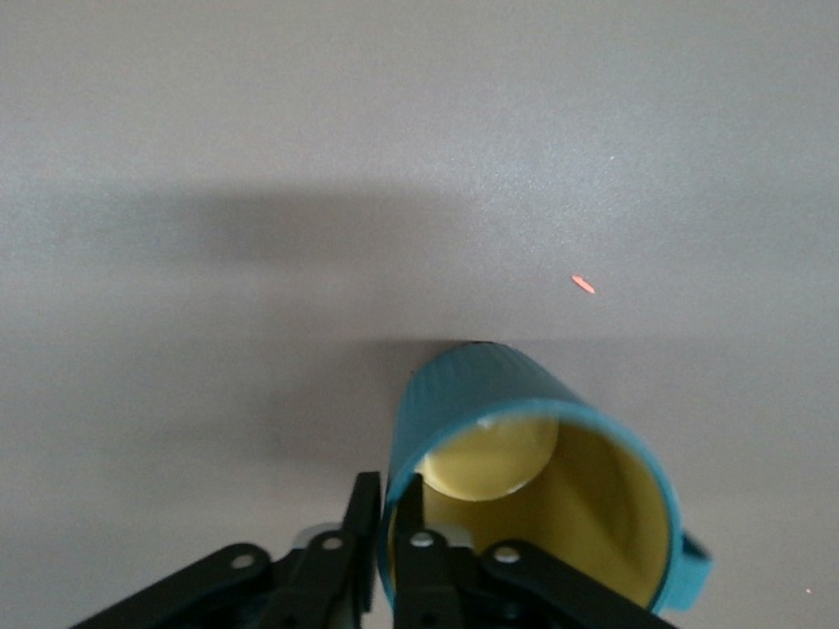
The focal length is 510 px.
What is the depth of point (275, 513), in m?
0.234
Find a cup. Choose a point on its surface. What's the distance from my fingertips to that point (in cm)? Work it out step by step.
Where the fingertips would meet: pixel (389, 501), depth ≈ 16.4 cm
Cup: pixel (517, 459), depth ≈ 22.8 cm
Forward = object depth - fingertip depth = 22.8 - 16.4 = 6.4 cm
Right of the fingertips ≈ 5.3 cm
Down from the fingertips ≈ 0.5 cm
Distance = √(forward² + right² + down²) = √(6.4² + 5.3² + 0.5²) = 8.3 cm
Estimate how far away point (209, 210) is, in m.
0.207
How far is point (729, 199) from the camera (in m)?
0.208
